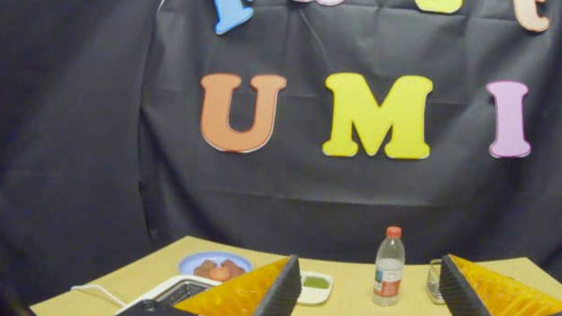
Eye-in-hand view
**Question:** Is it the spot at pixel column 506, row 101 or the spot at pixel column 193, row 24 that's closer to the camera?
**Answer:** The spot at pixel column 506, row 101

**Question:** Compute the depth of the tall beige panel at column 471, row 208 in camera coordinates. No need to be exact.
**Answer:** There isn't a tall beige panel in this view.

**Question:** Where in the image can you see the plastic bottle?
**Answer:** column 388, row 268

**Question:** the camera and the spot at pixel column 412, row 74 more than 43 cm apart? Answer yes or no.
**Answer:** Yes

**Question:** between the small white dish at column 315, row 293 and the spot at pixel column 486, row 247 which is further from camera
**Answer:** The spot at pixel column 486, row 247

